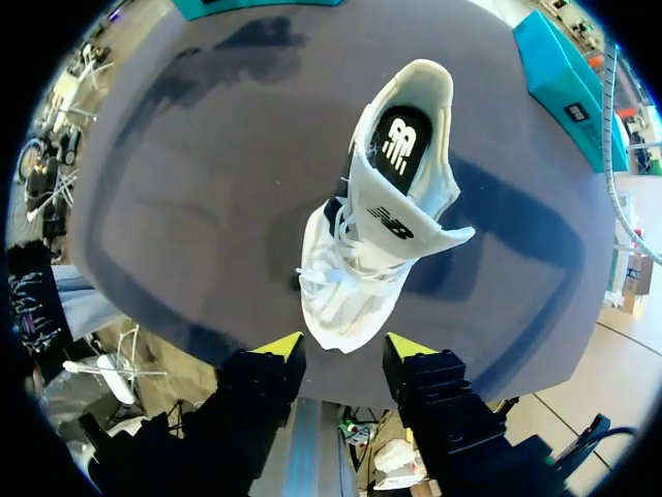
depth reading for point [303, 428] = 0.451 metres
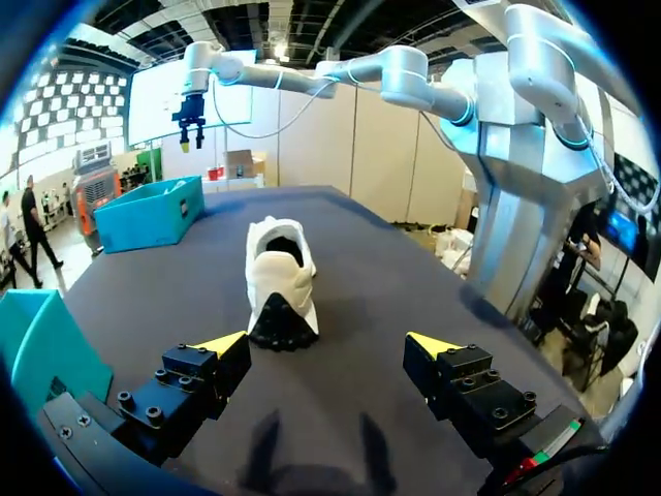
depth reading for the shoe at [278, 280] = 0.221 metres
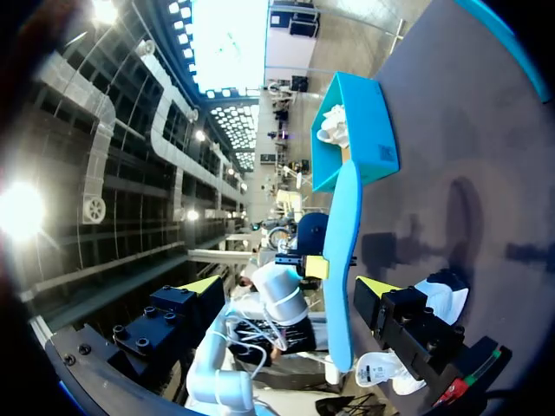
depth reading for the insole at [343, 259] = 0.165 metres
